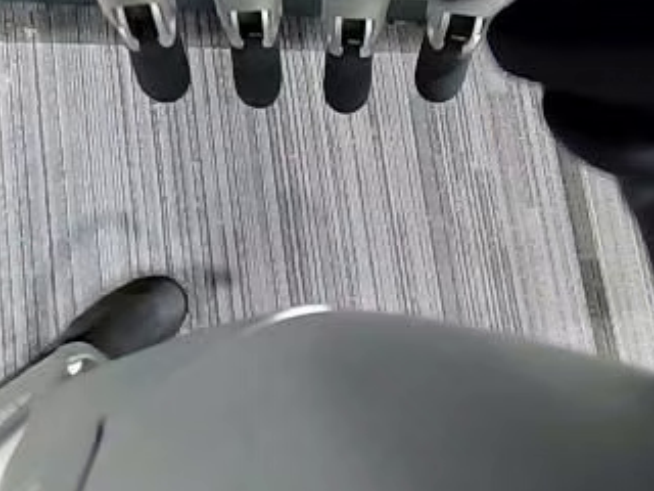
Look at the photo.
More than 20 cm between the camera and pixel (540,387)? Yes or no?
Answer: no
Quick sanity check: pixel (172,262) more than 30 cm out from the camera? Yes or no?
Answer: yes
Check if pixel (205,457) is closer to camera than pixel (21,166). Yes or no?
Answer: yes
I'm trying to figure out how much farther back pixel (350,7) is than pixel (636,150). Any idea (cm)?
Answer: 4.5 cm
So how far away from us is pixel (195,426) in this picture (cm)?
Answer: 11.5 cm
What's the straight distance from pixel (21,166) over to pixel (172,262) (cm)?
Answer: 15.9 cm
